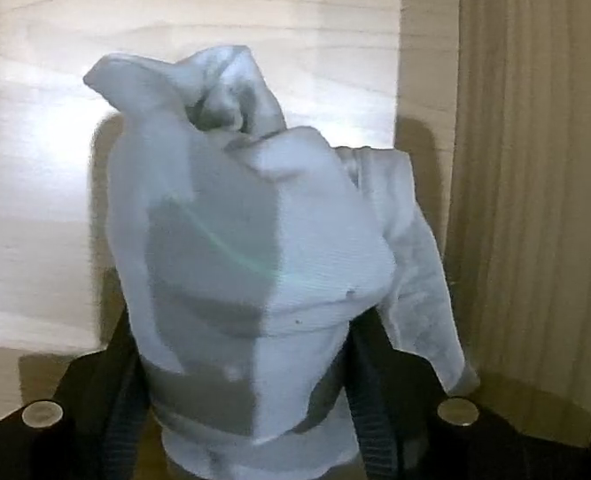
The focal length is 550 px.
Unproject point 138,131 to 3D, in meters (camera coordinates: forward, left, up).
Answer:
(0.080, 0.024, 0.016)

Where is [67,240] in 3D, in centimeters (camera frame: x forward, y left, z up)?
(14.1, 6.2, -0.1)

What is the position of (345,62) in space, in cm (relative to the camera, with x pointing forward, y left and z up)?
(15.0, -1.5, 5.0)

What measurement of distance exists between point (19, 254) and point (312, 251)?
95 millimetres

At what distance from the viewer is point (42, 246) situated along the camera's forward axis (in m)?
0.140

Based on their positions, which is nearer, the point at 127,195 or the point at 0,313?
the point at 127,195

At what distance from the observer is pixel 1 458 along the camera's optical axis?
66mm

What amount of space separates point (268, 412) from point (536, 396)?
0.068 metres

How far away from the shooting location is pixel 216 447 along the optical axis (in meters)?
0.107

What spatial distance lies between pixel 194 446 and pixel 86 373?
0.032 m

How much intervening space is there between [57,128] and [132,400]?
3.21 inches

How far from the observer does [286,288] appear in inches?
3.34

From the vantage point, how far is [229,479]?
0.112 m

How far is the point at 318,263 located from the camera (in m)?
0.086

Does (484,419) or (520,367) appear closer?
(484,419)

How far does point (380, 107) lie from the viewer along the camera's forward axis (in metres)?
0.155

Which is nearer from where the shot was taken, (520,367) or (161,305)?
(161,305)

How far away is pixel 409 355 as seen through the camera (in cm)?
9.8

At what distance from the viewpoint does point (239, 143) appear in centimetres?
8.8

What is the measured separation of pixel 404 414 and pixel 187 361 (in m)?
0.038

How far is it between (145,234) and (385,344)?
0.049 m
